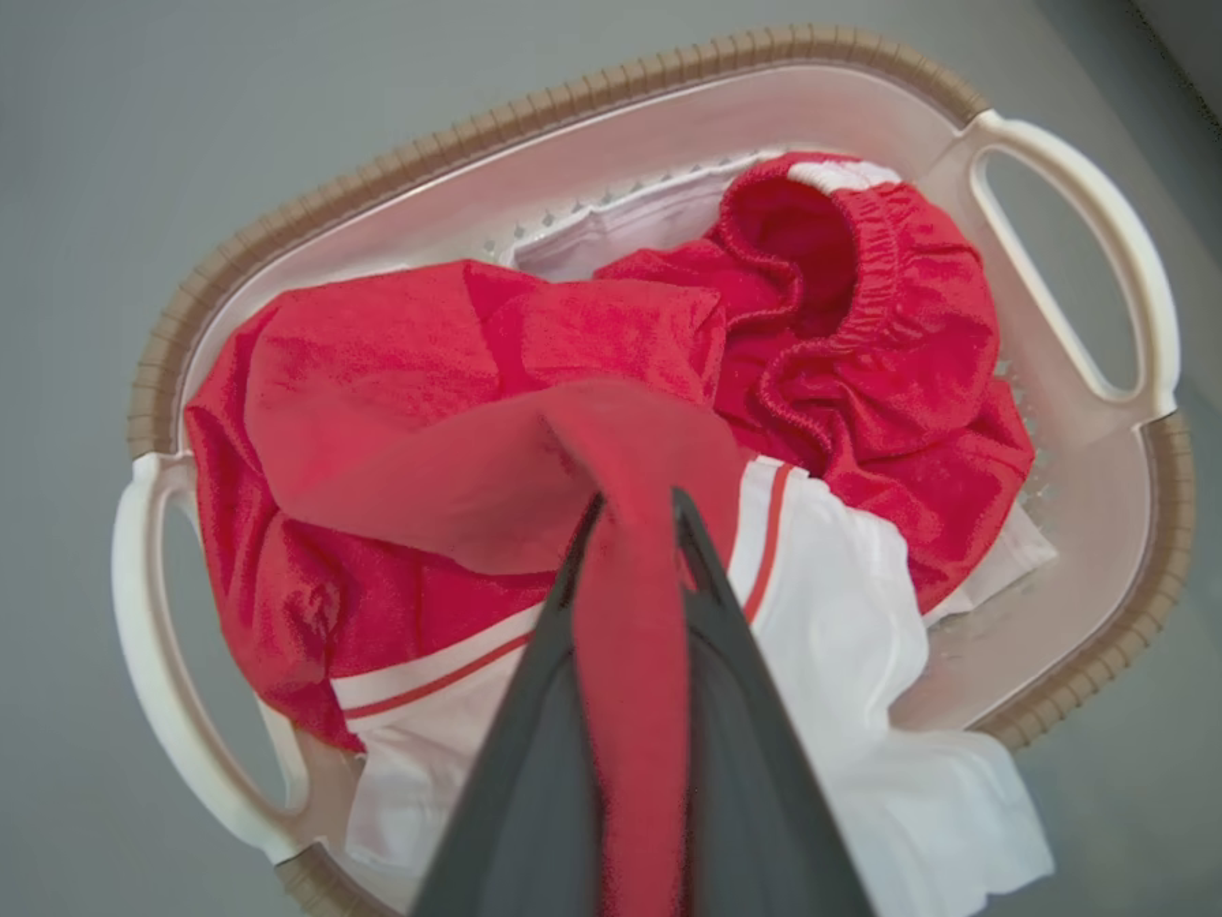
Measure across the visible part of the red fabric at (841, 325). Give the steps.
Actual span: about 15.7 cm
Endpoints: (726, 192), (1006, 515)
Span in the image = sqrt((1006 - 726)^2 + (515 - 192)^2) = 427 px
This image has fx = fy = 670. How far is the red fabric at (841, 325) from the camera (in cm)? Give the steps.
Distance from the camera = focal length * actual span / span in the image = 670 * 15.7 / 427 = 24.6 cm
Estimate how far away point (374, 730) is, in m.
0.195
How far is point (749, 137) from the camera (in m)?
0.253
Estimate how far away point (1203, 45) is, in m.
0.353
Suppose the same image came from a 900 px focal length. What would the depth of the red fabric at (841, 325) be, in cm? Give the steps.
Distance from the camera = focal length * actual span / span in the image = 900 * 15.7 / 427 = 33.1 cm
